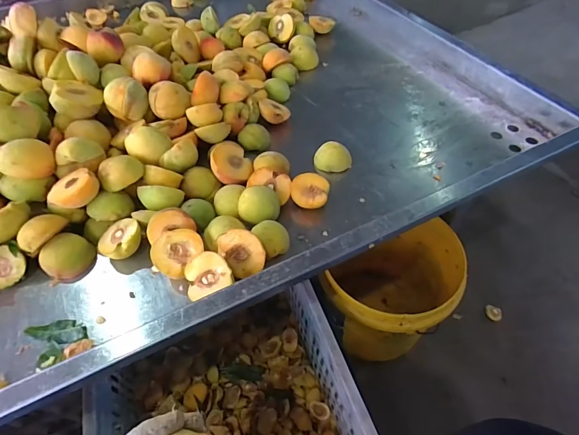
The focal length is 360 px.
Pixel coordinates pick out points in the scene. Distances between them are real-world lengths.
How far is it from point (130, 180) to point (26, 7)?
0.388 meters

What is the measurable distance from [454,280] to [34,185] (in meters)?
0.718

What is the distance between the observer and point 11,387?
351mm

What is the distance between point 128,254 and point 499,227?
2.986ft

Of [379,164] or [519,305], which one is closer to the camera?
[379,164]

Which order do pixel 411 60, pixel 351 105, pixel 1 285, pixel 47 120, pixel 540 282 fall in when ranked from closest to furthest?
pixel 1 285 → pixel 47 120 → pixel 351 105 → pixel 411 60 → pixel 540 282

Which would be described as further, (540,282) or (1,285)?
(540,282)

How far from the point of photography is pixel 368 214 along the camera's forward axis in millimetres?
539

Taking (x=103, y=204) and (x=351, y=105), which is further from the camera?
(x=351, y=105)

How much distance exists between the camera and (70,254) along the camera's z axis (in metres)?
0.488

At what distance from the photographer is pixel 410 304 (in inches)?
34.16

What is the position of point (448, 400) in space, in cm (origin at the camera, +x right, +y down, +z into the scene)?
(31.9, 36.5, 72.9)

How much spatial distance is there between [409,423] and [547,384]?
0.306 meters

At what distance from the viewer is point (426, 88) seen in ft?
2.461

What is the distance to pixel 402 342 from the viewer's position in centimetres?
71.0

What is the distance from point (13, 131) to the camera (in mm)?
512

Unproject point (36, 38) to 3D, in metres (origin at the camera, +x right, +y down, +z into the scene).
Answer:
(-0.437, -0.308, 0.628)

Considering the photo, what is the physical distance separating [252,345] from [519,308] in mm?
643

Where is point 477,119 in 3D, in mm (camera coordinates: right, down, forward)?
(349, -182, 675)

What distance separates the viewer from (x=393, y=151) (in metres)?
0.631

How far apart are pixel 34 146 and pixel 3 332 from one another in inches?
9.52

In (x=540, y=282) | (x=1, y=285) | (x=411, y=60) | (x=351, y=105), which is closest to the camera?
(x=1, y=285)

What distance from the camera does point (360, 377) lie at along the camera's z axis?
2.590 ft
